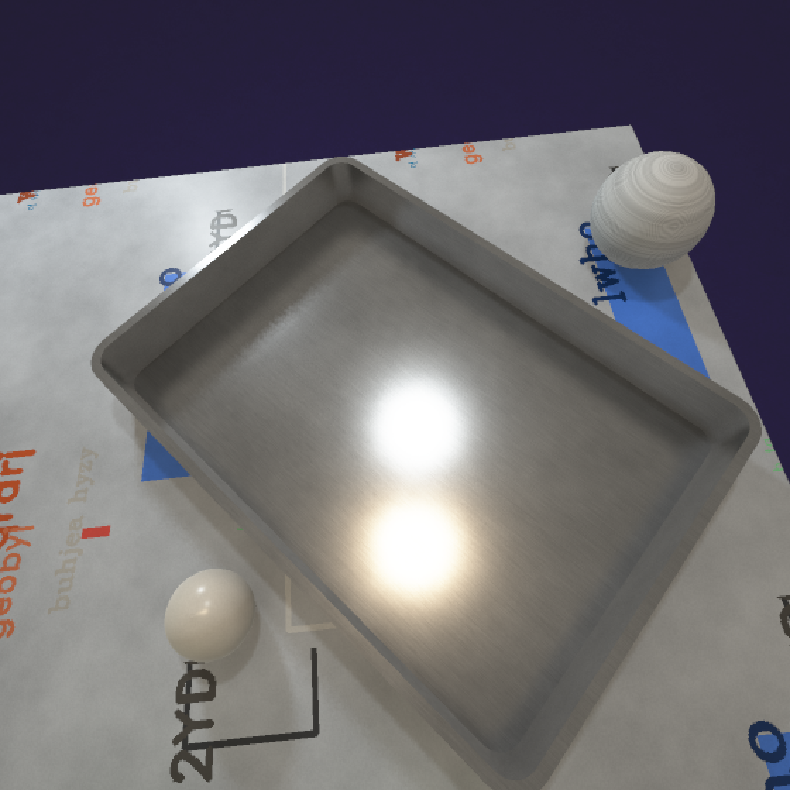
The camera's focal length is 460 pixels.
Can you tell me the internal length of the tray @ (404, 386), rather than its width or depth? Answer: About 28.4 cm
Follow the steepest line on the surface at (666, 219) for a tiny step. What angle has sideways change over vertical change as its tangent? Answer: About 39°
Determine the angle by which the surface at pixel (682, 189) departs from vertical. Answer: About 66°
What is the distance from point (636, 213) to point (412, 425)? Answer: About 17.2 cm
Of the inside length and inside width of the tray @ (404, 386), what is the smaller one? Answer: About 19.6 cm
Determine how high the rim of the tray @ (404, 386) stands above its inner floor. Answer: About 3.3 cm
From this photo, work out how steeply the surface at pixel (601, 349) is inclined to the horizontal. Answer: About 90°
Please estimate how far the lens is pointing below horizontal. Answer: About 67°
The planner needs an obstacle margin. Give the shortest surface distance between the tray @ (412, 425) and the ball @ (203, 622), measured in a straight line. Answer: About 1.8 cm
